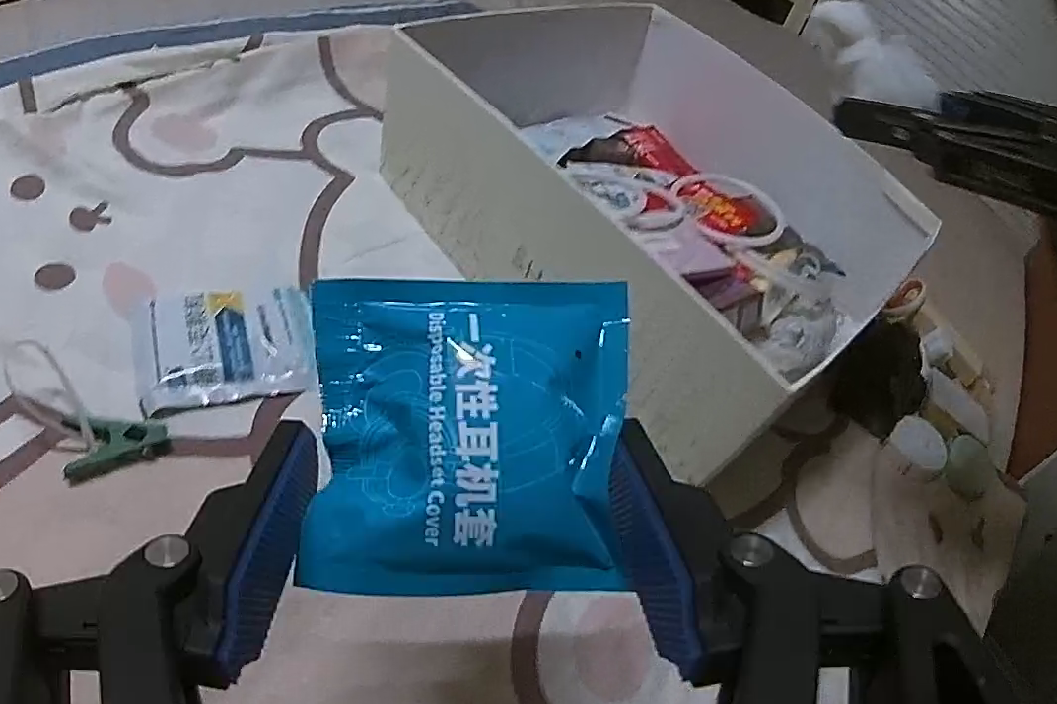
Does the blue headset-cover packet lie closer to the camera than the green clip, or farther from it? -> closer
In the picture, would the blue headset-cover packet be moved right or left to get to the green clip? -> left
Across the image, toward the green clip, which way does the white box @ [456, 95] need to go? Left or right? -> left
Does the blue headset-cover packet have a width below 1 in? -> no
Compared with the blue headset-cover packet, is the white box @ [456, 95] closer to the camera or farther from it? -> farther
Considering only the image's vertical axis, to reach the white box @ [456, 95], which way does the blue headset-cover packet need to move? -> up
